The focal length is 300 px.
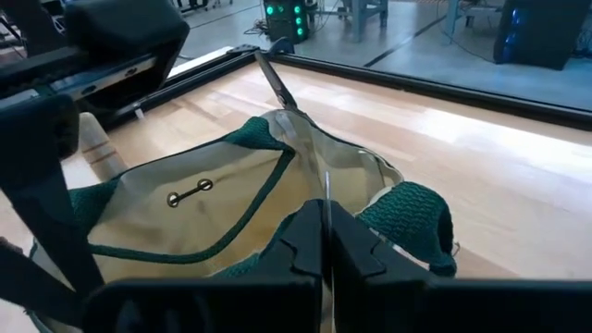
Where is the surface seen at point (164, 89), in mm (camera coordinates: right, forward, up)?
(-263, 608, 152)

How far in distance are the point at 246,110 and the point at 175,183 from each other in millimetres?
320

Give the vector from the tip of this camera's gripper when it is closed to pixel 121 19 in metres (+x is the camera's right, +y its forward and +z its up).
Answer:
(-0.076, 0.005, 0.074)

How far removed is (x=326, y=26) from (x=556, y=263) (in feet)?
13.282

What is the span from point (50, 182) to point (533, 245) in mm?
320

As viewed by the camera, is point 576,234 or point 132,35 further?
point 576,234

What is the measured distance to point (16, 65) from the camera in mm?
103

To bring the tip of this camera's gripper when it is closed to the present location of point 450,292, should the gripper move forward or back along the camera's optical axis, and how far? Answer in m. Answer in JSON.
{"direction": "back", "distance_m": 0.074}

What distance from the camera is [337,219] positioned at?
0.291ft

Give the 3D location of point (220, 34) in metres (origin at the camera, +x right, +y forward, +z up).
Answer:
(-1.007, 4.119, 1.780)

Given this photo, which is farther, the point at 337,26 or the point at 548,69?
the point at 337,26

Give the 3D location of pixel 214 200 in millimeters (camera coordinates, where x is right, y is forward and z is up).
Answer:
(-60, 225, -27)

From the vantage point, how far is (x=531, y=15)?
2158 mm

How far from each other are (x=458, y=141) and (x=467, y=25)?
346.2cm

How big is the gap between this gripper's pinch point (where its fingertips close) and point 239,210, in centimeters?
13.5

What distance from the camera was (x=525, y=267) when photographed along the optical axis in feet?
0.761

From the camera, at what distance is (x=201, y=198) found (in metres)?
0.222

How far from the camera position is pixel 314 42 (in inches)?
135.53

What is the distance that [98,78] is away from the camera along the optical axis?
0.378 ft

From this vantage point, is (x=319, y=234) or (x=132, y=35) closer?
(x=319, y=234)

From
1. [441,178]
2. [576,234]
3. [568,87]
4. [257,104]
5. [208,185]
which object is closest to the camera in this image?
[208,185]

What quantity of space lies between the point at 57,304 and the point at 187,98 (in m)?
0.539

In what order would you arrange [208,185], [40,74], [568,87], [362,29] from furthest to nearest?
[362,29] → [568,87] → [208,185] → [40,74]

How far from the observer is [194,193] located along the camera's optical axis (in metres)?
0.220

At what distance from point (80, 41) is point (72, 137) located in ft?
0.120

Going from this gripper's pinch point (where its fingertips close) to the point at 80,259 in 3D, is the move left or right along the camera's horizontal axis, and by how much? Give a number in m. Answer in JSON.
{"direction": "left", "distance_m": 0.086}

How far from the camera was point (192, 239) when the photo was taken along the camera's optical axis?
0.716ft
